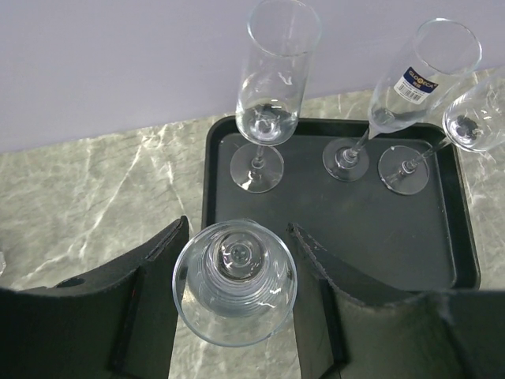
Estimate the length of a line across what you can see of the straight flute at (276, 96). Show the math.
Actual size ≈ 5.3 cm
Endpoints: (238, 92), (301, 100)
Apparent size = √((301 − 238)² + (100 − 92)²) = 64 px
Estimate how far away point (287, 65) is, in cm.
19.9
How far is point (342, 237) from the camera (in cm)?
40.3
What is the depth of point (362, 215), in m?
0.41
